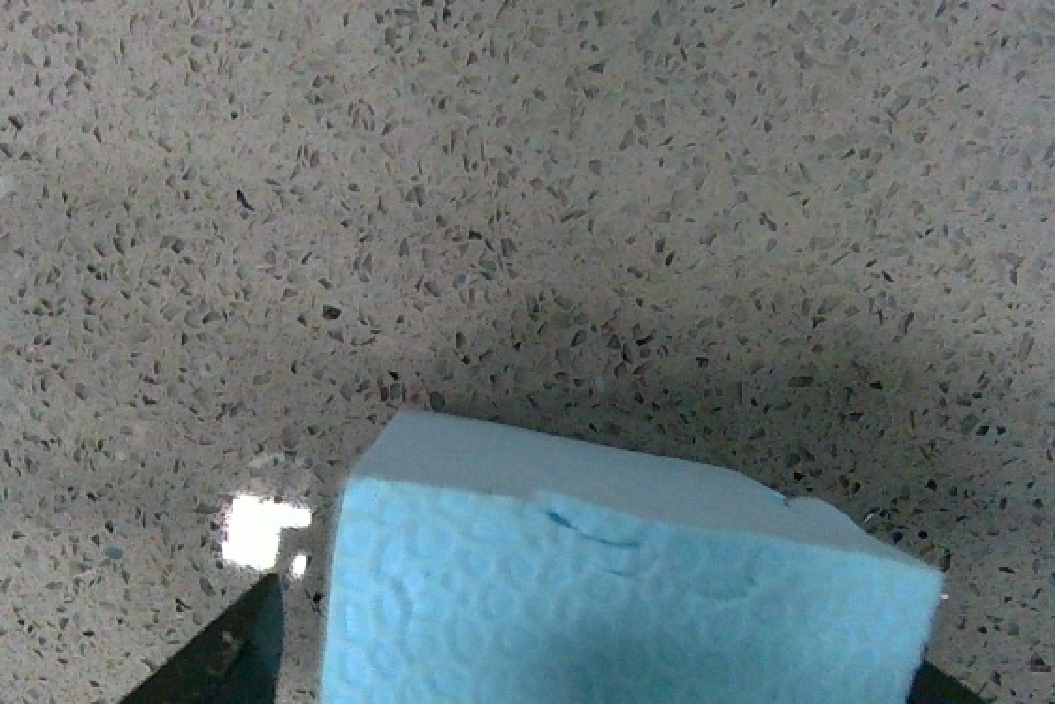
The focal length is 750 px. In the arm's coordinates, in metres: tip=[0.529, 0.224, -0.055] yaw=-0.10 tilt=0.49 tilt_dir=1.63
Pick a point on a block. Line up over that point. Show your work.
Block: pixel (607, 656)
Where the gripper would land: (514, 593)
Error right in the image ≈ 0.009 m
Error up in the image ≈ 0.003 m
Image right, in the arm's axes = (cos(yaw), sin(yaw)) = (cos(-0.10), sin(-0.10)) = (0.995, -0.100)
Image up, in the arm's axes = (-sin(yaw), cos(yaw)) = (0.100, 0.995)
Move = error right × image right + error up × image up = 0.009 × (0.995, -0.100) + 0.003 × (0.100, 0.995) = (0.009, 0.002) m
Goal = tip + move = (0.529, 0.224) + (0.009, 0.002) = (0.538, 0.226) m
Distance to move = √(0.009² + 0.002²) = 0.009 m
Lined up to begin with (within 0.02 m)? 0.009 < 0.02, so yes
